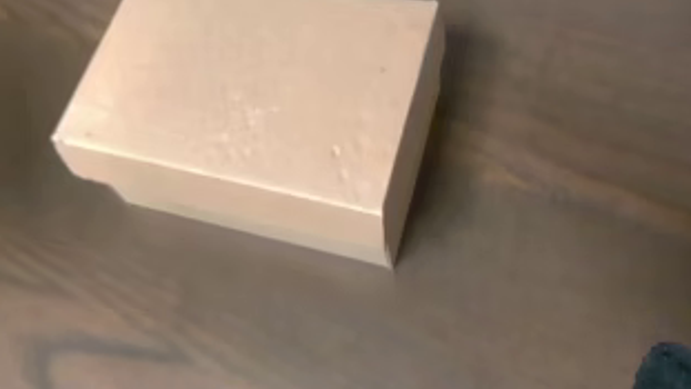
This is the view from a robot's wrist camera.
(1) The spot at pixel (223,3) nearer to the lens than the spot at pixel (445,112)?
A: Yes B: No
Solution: A
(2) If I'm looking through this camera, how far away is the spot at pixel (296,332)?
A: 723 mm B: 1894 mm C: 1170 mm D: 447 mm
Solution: D
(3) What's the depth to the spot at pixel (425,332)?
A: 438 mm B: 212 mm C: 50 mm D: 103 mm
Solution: A
